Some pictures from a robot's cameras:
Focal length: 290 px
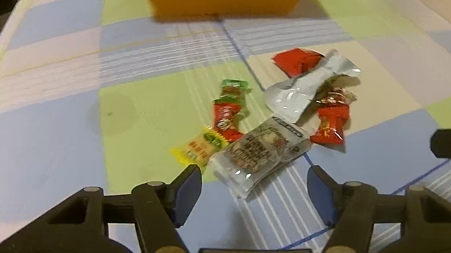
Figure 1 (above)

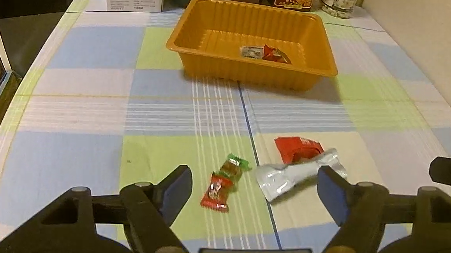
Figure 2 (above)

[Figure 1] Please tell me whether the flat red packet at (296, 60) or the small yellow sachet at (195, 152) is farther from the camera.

The flat red packet sits farther back.

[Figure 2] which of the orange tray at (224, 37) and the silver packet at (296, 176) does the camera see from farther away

It would be the orange tray.

